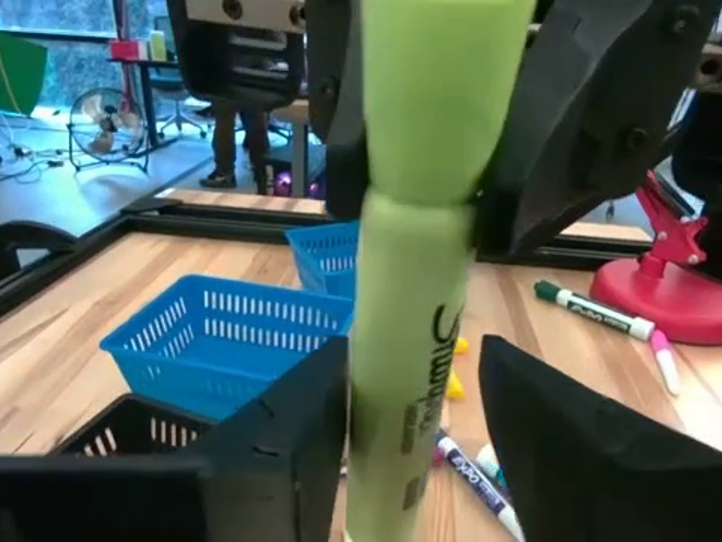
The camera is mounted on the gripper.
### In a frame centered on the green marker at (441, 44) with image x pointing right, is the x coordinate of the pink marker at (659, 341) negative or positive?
positive

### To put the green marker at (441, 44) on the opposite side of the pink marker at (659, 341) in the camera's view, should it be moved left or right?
right

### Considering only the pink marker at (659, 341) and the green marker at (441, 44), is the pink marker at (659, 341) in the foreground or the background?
the background

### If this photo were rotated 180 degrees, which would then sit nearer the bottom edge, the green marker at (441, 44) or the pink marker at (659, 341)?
the green marker

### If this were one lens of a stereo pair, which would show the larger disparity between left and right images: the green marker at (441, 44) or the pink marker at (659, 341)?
the green marker

